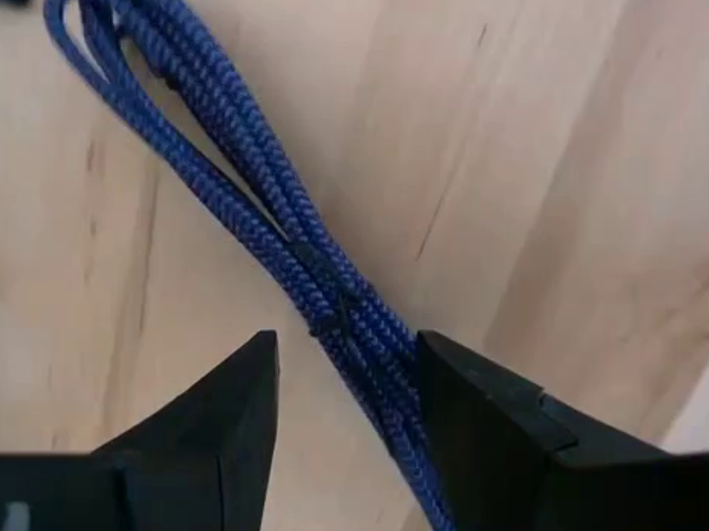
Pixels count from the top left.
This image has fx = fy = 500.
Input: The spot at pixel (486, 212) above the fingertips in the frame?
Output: Yes.
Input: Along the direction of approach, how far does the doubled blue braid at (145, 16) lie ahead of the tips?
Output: Around 2.1 cm to go.
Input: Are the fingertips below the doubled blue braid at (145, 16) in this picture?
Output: Yes.
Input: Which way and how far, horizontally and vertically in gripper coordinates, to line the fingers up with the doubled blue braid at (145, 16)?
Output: It's 4.5 cm left and 6.9 cm up in the gripper's frame.
